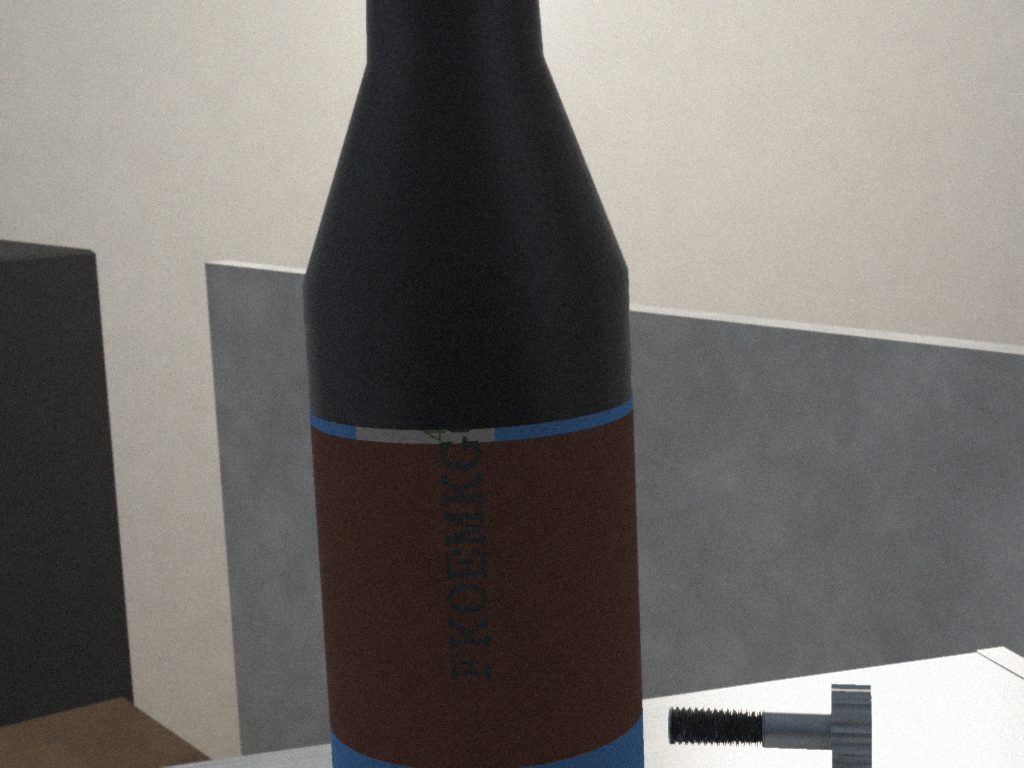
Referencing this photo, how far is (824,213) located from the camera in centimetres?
329.4

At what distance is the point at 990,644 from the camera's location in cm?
73.5

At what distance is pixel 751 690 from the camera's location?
46.7 cm

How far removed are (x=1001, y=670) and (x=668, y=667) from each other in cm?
46.5

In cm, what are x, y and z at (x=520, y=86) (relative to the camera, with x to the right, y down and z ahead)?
(0.1, -5.1, 27.8)

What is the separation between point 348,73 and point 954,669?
2.74m

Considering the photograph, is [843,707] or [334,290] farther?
[843,707]

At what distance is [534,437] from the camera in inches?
10.78

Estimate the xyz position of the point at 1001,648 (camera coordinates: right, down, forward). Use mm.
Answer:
(149, 81, 491)

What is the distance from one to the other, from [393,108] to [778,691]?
0.25 meters

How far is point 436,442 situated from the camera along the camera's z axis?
272 mm

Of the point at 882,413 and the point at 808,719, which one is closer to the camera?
the point at 808,719

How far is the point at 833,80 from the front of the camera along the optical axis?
325.4 centimetres

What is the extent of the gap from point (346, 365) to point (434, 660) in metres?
0.05

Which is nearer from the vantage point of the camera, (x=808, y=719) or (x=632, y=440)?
(x=632, y=440)

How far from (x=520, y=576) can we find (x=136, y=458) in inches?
116.26

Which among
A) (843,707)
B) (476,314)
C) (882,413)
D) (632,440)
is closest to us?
(476,314)

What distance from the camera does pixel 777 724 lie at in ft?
1.32

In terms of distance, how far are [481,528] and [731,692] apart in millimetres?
213

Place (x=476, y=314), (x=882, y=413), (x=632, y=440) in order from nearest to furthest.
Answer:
1. (x=476, y=314)
2. (x=632, y=440)
3. (x=882, y=413)

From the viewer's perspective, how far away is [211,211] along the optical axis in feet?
10.13

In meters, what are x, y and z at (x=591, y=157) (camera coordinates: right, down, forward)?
(0.157, -0.449, 3.195)

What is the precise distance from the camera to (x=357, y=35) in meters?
3.08
